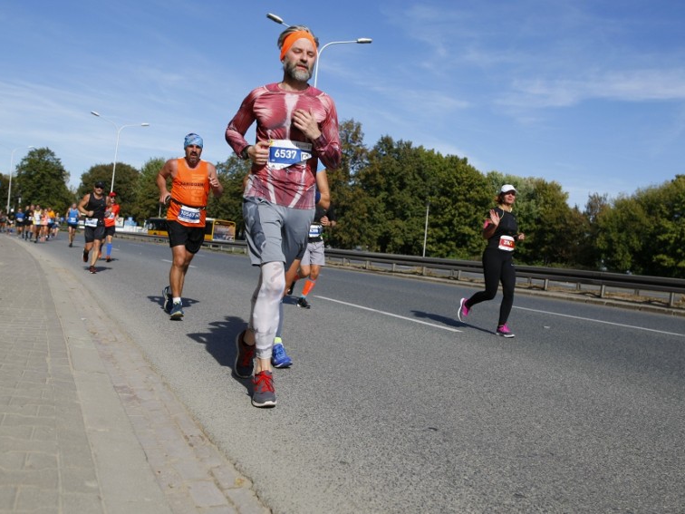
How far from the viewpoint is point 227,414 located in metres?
4.00

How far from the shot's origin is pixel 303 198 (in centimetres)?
440

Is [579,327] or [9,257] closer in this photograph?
[579,327]

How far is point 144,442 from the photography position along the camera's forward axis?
3268mm

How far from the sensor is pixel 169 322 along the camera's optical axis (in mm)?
7740

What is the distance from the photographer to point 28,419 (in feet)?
11.0

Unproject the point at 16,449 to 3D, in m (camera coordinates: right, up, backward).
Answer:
(-1.41, -0.83, -2.91)

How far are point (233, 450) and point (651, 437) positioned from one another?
2.47m

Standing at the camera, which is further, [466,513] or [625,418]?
[625,418]

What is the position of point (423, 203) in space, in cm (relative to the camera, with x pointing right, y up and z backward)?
(955, 630, -7867)

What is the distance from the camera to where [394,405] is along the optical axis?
439cm

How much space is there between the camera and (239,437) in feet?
11.7

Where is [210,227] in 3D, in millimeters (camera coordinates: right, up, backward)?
(-12178, 2683, -62050)

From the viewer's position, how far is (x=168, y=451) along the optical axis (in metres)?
3.19

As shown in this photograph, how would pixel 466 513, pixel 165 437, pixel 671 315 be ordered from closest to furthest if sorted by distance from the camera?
pixel 466 513 → pixel 165 437 → pixel 671 315

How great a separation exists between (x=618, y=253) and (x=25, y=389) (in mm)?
71514

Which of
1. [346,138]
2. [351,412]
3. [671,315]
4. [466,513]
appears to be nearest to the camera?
[466,513]

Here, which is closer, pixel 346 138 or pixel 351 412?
pixel 351 412

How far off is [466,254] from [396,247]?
7962mm

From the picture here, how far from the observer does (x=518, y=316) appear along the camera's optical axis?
10.8 m

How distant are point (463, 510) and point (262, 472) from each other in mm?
919

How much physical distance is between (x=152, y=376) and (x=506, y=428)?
2433 millimetres

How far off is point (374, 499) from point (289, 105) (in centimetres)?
254
